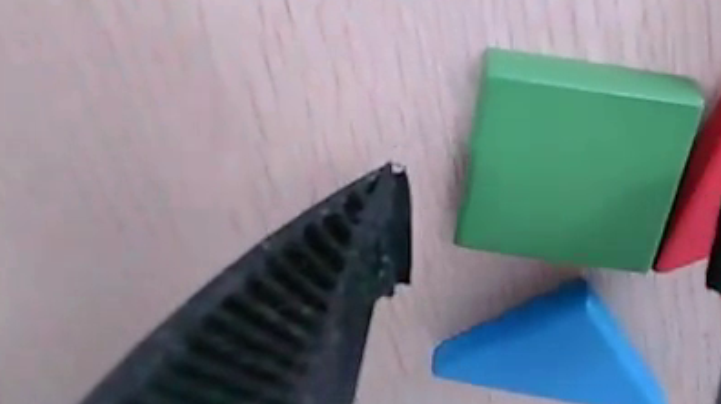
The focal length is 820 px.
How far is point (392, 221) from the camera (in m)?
0.12
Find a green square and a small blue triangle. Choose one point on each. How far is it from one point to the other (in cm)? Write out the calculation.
Green square: pixel (579, 159), depth ≈ 13.7 cm
Small blue triangle: pixel (558, 352), depth ≈ 15.6 cm
Difference in the image plane ≈ 3.8 cm
Depth difference = 15.6 - 13.7 = 1.9 cm
Straight-line distance = √(difference in the image plane² + depth difference²) = √(3.8² + 1.9²) = 4.2 cm
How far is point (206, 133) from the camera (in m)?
0.14
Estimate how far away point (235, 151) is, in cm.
14.7
